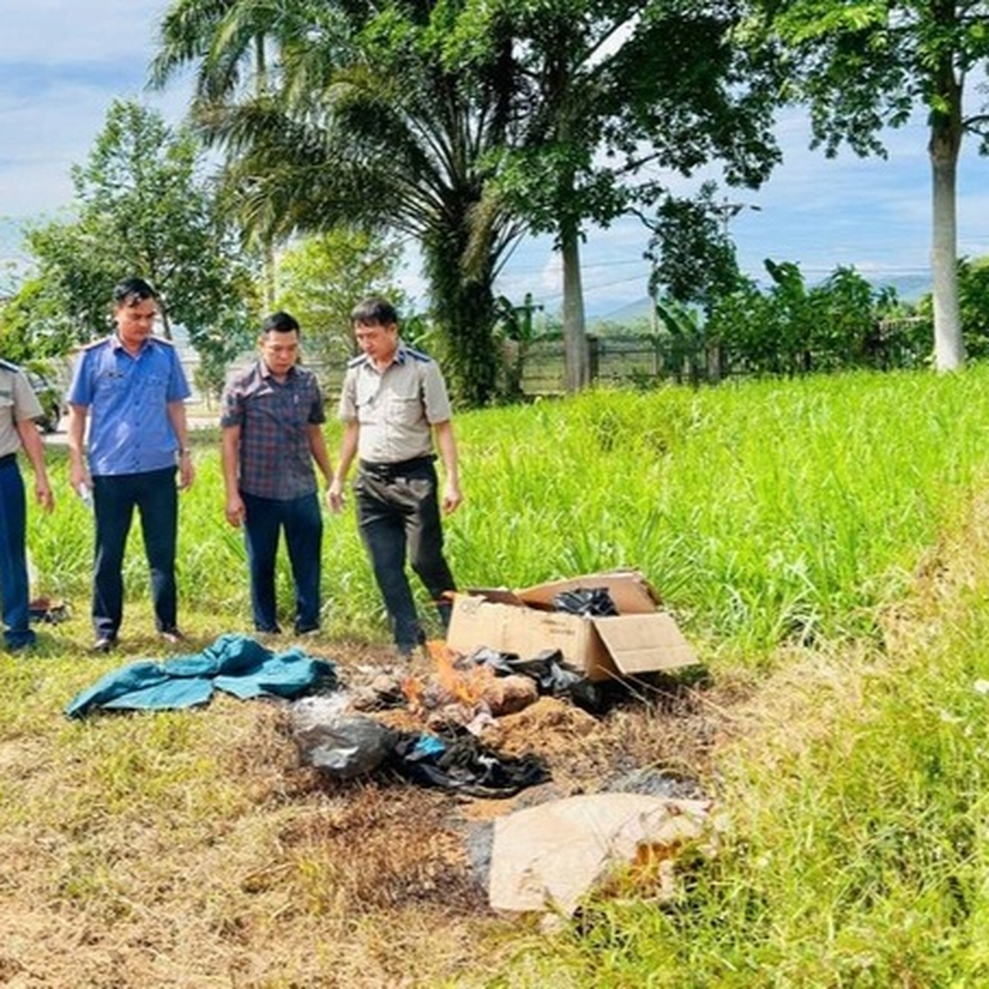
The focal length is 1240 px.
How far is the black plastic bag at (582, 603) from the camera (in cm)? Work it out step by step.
Edge pixels: (553, 604), (614, 602)
Physical size: about 23.9 cm
Size in pixels = sqrt((614 - 553)^2 + (604 - 602)^2) = 61 px
Depth = focal length * physical size / size in pixels = 1240 * 23.9 / 61 = 485.8 cm
